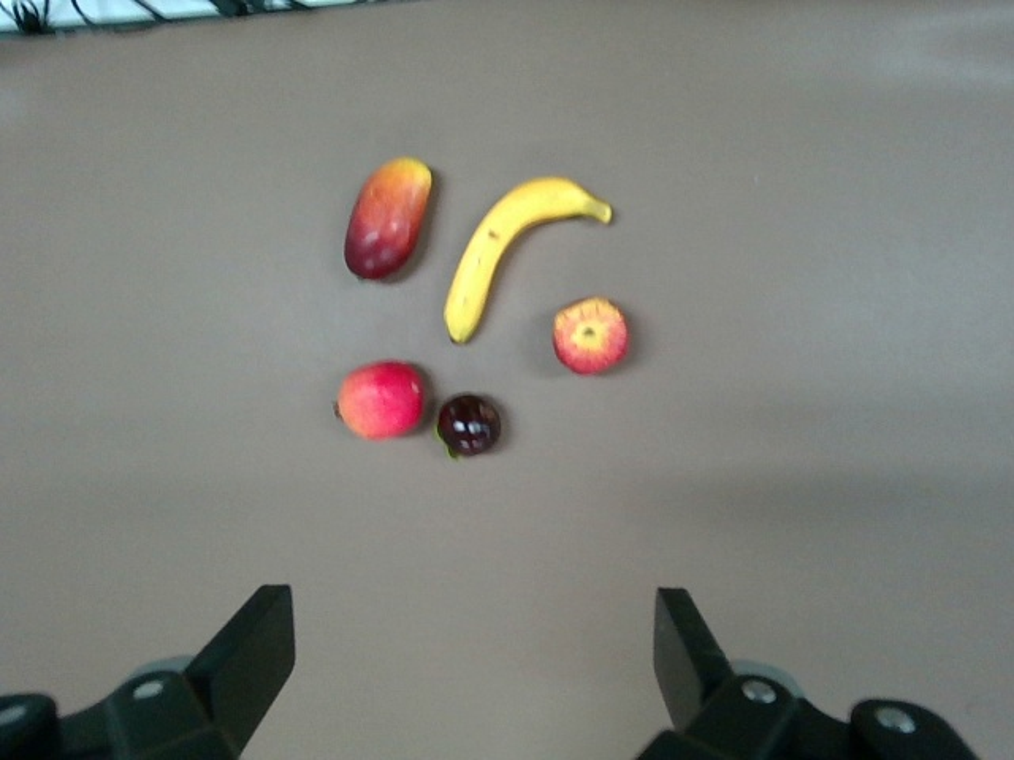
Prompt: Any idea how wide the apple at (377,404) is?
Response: 8.0 centimetres

